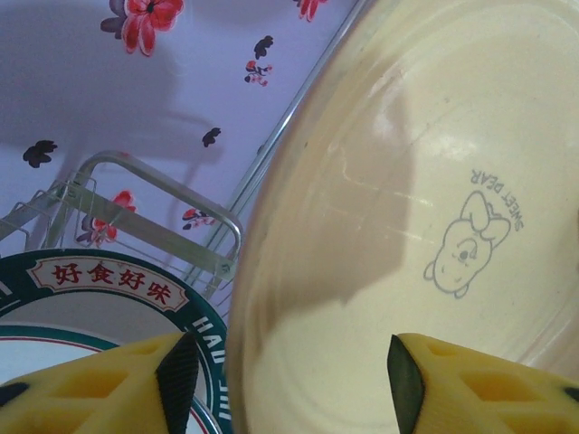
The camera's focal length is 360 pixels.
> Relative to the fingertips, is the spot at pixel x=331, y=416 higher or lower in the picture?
lower
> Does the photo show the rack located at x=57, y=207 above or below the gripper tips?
above
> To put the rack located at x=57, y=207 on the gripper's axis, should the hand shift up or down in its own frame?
down
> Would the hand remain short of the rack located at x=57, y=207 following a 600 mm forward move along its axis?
nope
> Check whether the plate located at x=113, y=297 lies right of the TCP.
nope
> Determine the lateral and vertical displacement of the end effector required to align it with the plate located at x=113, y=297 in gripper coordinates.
left by 97 mm and down by 59 mm
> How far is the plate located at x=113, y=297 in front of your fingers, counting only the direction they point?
74 mm
